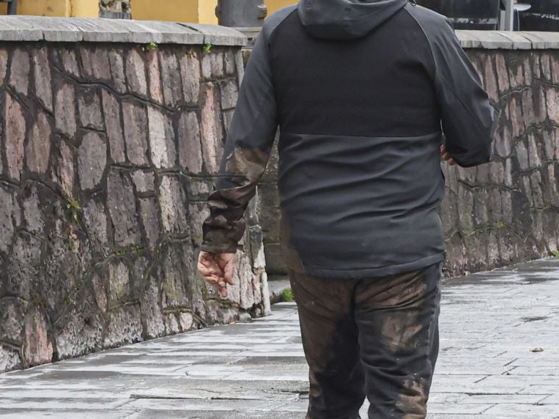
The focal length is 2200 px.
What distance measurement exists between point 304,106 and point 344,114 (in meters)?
0.10

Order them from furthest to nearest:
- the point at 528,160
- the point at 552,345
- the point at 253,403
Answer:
the point at 528,160
the point at 552,345
the point at 253,403

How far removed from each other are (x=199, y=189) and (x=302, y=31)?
534cm

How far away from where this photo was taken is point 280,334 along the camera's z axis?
1026 centimetres

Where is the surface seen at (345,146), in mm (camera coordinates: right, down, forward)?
(156, -150, 5196)

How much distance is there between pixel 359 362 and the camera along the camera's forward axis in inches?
212

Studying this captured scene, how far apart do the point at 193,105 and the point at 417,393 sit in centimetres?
545

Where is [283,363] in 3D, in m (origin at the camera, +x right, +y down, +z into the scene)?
(0.02, 0.65, 9.25)

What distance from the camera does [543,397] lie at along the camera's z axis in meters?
8.18

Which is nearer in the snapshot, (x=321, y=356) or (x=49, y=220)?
(x=321, y=356)

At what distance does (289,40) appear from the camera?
17.2 feet

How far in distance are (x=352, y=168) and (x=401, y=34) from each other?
34cm

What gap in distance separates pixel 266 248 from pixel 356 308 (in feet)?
22.3

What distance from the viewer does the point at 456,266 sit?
42.6 ft

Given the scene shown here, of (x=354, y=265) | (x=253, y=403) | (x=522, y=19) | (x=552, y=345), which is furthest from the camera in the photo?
(x=522, y=19)

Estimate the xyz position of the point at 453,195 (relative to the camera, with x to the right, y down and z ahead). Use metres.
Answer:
(1.01, -0.08, 12.81)

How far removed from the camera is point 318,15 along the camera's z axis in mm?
5152

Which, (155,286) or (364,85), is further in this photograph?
(155,286)

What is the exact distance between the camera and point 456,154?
17.3 feet

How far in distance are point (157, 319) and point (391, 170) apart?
5.10 metres

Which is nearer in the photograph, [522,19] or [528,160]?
[528,160]

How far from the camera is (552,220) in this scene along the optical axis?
1432 centimetres

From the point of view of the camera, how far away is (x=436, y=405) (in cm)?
804
